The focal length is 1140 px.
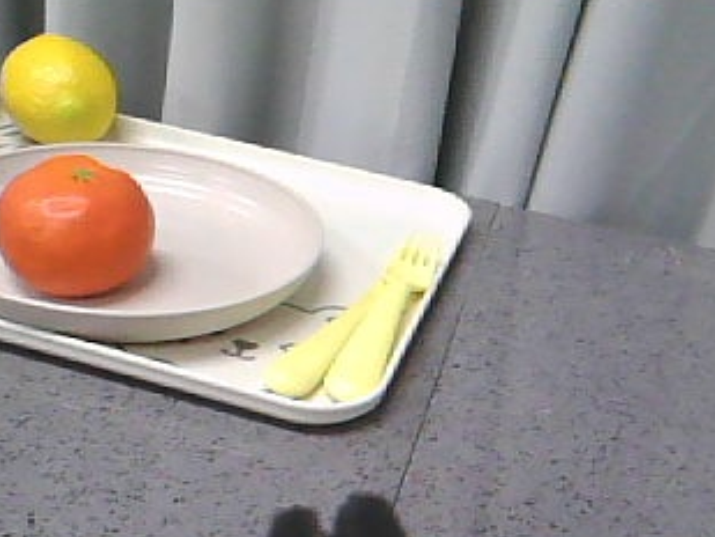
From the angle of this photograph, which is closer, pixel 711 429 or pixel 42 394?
pixel 42 394

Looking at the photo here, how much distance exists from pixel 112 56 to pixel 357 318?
0.337 m

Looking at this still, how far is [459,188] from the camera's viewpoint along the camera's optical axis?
0.737 m

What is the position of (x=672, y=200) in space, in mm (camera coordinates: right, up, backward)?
(195, 42, -715)

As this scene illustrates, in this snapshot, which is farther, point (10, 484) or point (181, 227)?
point (181, 227)

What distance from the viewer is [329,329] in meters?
0.525

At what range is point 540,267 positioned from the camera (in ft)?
2.102

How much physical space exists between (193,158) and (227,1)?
0.413 feet

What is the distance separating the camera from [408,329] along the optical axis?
52.3 centimetres

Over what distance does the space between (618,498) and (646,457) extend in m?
0.035

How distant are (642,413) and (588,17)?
0.842 ft

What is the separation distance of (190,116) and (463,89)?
18.0cm

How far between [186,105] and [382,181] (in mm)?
151

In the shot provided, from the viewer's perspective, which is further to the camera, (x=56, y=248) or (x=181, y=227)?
(x=181, y=227)

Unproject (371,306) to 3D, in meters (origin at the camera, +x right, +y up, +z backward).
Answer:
(0.007, -0.018, -0.544)

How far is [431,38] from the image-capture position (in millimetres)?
689

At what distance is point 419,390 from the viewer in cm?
50.9

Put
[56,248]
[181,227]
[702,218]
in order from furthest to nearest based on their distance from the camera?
[702,218], [181,227], [56,248]

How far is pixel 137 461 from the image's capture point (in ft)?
1.429

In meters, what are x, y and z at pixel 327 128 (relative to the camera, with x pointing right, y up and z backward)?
(-0.020, 0.090, -0.735)

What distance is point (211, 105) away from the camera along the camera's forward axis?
2.449 feet

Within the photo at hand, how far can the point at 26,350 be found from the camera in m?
0.497

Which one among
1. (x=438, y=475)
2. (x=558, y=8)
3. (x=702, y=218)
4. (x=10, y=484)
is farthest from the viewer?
(x=702, y=218)
